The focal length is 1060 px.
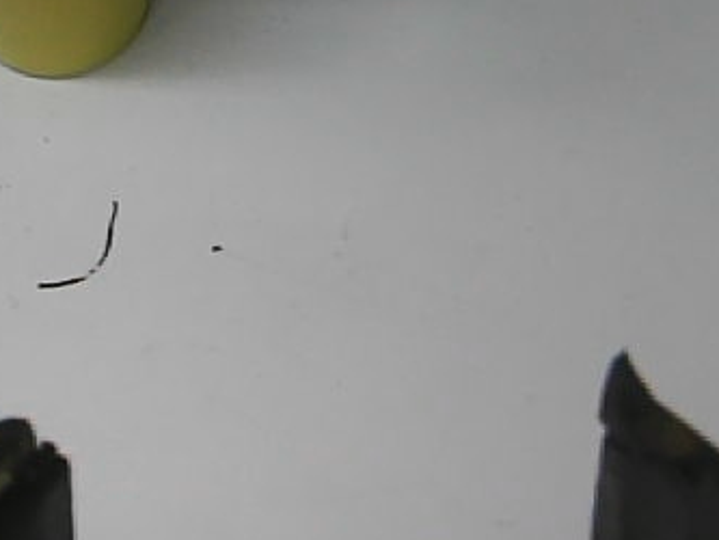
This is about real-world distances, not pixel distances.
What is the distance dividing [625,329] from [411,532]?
9.2cm

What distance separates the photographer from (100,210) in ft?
1.105

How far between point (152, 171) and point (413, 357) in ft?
0.340

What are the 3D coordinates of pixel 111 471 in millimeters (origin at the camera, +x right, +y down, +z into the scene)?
(-72, 58, 309)

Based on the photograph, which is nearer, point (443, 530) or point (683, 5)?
point (443, 530)

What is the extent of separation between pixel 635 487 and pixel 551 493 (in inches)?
8.60

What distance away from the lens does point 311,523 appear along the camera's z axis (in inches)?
12.15

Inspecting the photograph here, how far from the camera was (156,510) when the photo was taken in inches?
12.07

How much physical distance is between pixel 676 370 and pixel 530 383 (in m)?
0.045

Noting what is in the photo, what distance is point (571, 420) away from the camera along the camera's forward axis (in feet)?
1.066

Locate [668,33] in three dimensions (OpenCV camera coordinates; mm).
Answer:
(109, -83, 377)

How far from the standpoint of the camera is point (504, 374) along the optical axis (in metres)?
0.328

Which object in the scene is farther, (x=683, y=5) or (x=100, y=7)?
(x=683, y=5)

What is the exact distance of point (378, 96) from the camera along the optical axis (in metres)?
0.359

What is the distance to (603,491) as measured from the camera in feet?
0.379

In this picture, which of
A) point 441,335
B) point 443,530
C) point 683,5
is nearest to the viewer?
point 443,530

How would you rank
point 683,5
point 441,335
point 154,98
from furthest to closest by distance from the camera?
1. point 683,5
2. point 154,98
3. point 441,335

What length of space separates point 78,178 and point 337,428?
116 mm

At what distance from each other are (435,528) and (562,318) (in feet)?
0.249

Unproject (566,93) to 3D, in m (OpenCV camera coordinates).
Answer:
(0.071, -0.060, 0.365)

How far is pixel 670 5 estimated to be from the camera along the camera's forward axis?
0.381m

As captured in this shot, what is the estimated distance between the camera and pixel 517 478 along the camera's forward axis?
0.318 m
